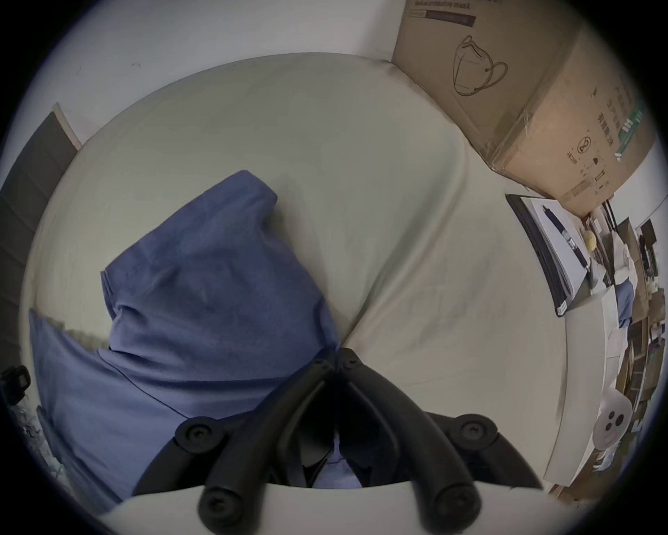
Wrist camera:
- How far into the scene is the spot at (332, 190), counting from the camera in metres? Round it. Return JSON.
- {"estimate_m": 0.14}
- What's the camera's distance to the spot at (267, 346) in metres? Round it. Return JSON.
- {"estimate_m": 0.10}
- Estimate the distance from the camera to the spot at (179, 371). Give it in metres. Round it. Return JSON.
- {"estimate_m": 0.09}
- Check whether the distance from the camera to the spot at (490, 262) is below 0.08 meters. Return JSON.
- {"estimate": false}
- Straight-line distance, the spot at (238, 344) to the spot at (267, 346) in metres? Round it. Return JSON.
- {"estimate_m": 0.02}
